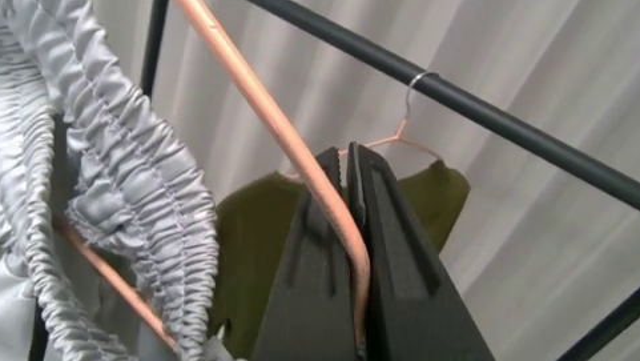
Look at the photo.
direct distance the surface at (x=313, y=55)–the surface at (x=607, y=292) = 998 millimetres
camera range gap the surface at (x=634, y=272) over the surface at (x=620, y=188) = 632 millimetres
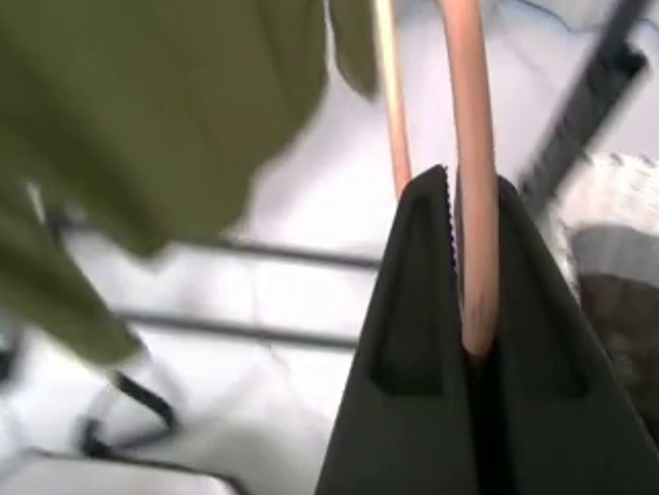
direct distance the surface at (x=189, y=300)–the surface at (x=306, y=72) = 565 millimetres
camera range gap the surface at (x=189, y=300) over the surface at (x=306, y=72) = 455 millimetres
